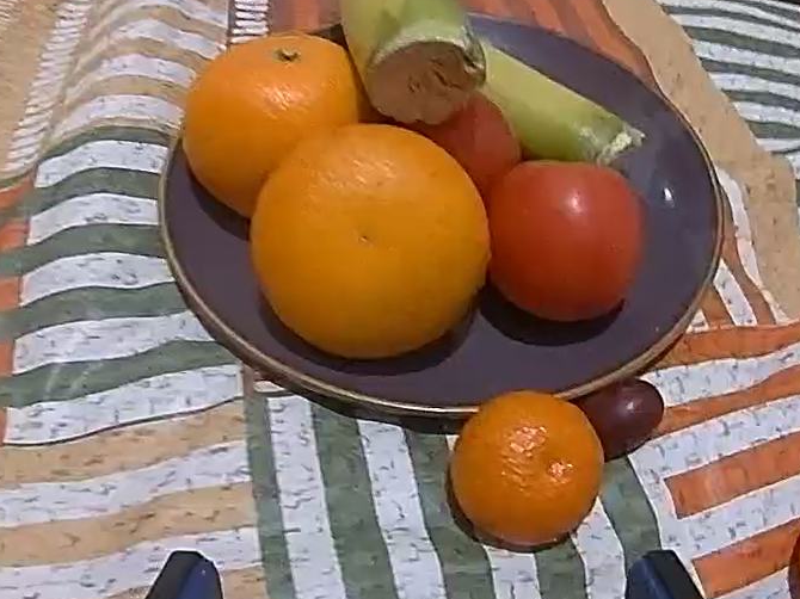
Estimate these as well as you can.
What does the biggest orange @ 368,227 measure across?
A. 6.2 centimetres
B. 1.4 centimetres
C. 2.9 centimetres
A.
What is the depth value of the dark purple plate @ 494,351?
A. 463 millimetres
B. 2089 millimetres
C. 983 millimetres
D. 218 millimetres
D.
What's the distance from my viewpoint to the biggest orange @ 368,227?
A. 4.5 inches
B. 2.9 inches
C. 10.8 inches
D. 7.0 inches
D.
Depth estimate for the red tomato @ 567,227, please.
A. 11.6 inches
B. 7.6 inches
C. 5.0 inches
B.
